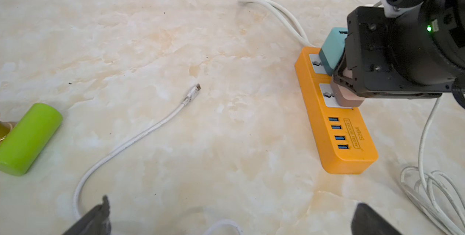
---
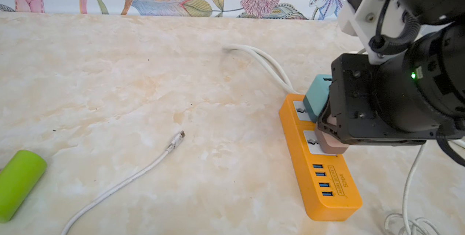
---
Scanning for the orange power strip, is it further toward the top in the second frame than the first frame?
no

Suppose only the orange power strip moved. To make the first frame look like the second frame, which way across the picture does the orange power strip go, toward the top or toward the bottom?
toward the bottom

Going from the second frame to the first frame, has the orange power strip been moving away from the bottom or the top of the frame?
the bottom

